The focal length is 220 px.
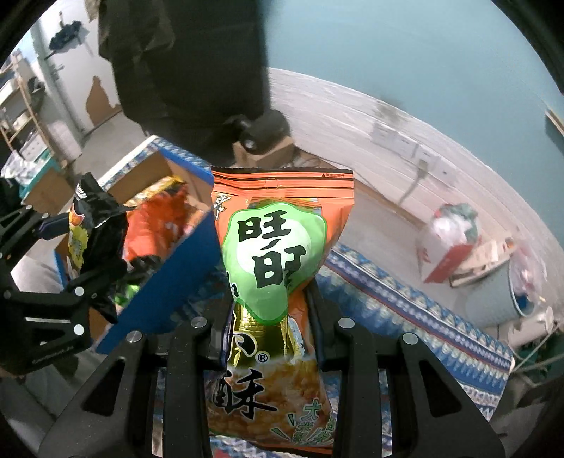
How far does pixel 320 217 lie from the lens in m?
0.10

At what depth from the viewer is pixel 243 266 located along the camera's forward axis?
81 millimetres

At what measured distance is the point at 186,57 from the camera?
0.50m

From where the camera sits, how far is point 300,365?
0.07m

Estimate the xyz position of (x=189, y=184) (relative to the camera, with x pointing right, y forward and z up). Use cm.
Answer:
(-15.9, 39.2, 8.5)

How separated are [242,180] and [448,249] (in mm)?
629

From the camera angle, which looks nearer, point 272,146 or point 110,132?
point 272,146

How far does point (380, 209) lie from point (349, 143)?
29.6 cm

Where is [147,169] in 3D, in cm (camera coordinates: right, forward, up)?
(-25.0, 37.1, 11.8)

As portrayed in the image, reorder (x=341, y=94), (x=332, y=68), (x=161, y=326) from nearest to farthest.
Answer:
(x=161, y=326), (x=332, y=68), (x=341, y=94)

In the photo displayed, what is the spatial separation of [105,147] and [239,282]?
6.492 feet

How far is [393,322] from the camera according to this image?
273 millimetres

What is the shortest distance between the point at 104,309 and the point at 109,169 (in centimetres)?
150.5

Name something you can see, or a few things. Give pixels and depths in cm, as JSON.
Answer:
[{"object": "orange rice-cracker bag", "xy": [279, 268], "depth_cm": 8.0}]

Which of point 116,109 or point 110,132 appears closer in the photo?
point 110,132

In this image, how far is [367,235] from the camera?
773mm

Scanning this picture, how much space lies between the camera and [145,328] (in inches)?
9.83

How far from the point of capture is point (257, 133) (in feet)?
2.69
